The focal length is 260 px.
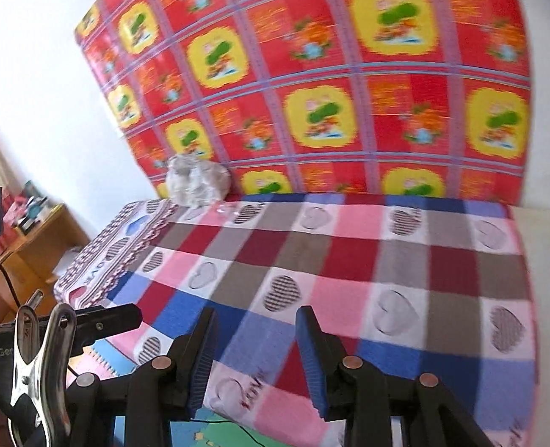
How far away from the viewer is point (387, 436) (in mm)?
42

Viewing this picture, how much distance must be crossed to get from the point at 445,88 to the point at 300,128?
254 mm

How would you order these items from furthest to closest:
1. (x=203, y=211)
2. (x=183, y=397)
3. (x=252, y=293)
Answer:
(x=203, y=211) > (x=252, y=293) > (x=183, y=397)

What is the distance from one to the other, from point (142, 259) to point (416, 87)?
0.604m

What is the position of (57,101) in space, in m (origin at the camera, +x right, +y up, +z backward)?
(-0.778, 0.476, -0.625)

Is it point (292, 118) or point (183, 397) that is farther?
point (292, 118)

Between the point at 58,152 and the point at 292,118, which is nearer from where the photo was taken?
the point at 292,118

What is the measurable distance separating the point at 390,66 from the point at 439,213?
0.238m

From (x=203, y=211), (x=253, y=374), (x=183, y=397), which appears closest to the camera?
(x=183, y=397)

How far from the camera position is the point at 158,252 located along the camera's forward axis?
515 mm

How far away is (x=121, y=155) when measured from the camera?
68.4cm

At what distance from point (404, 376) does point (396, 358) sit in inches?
0.86

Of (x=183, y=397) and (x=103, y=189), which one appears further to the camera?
(x=103, y=189)

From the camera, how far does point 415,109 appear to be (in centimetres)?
32.4

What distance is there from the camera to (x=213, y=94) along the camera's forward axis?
0.442 metres

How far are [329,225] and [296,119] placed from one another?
0.189m

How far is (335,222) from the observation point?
42.3 centimetres

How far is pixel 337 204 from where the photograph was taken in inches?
17.93

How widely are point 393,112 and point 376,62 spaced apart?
0.267 ft

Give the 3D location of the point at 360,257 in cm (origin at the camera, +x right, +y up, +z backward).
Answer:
(11.9, -4.6, -34.8)

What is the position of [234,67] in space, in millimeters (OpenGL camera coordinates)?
(-65, 273, -390)

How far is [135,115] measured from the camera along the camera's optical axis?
0.531 metres

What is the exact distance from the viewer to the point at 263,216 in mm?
496
